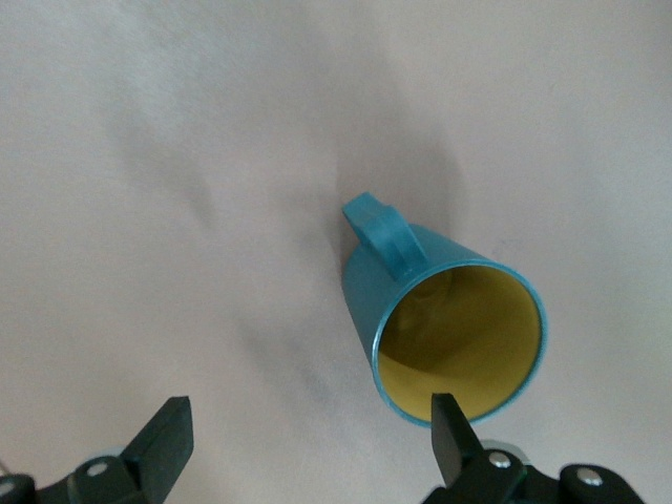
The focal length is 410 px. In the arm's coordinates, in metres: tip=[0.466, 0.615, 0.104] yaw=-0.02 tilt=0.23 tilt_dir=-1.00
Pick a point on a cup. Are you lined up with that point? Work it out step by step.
Cup: pixel (448, 320)
Spot straight below the gripper: (299, 301)
Error right in the picture ≈ 0.088 m
Error up in the picture ≈ -0.007 m
Picture right, in the arm's axes = (cos(yaw), sin(yaw)) = (cos(-0.02), sin(-0.02)) = (1.000, -0.020)
Picture up, in the arm's axes = (-sin(yaw), cos(yaw)) = (0.020, 1.000)
Move = error right · picture right + error up · picture up = 0.088 · (1.000, -0.020) + (-0.007) · (0.020, 1.000) = (0.088, -0.009) m
New position = tip + move = (0.466, 0.615) + (0.088, -0.009) = (0.554, 0.606) m
Distance to move = √(0.088² + (-0.009)²) = 0.088 m
Lined up (within 0.02 m)? 0.088 ≥ 0.02, so no
